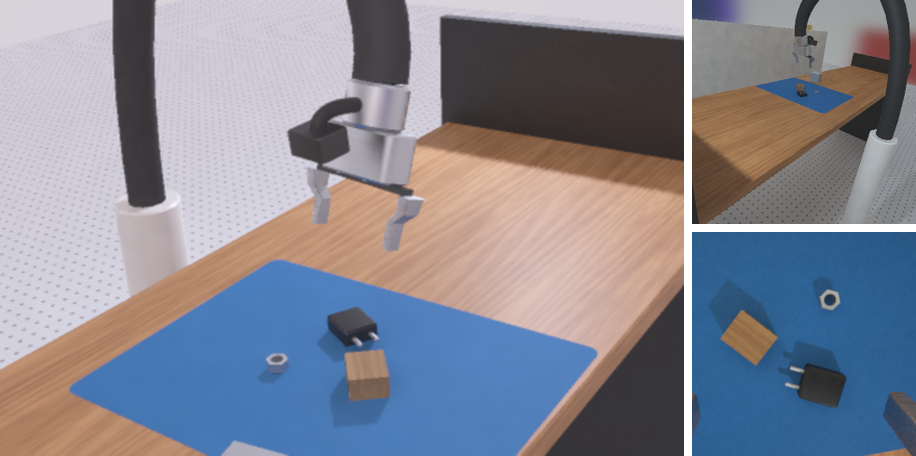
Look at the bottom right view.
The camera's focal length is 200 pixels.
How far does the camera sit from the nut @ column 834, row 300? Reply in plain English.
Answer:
The nut @ column 834, row 300 sits about 8.8 in away.
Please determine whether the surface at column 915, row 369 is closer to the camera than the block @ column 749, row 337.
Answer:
No.
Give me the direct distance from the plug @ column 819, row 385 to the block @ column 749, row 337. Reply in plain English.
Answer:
They're about 3.5 in apart.
